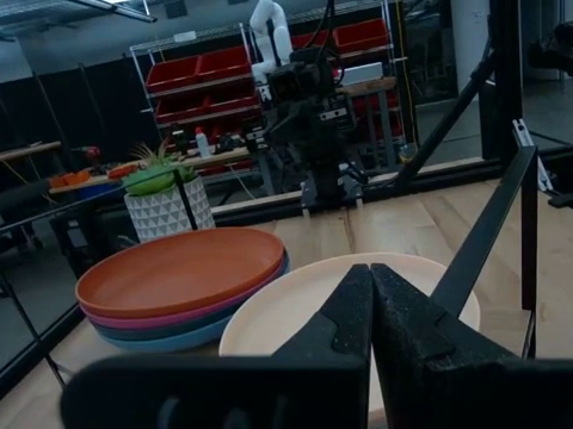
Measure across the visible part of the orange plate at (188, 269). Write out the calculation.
Actual size ≈ 19.3 cm
Opposite edges: (78, 298), (283, 247)
Size in the image = √((283 - 78)² + (298 - 247)²) = 211 px
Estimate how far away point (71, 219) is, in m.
2.788
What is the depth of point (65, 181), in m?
2.887
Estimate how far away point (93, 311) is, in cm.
32.6
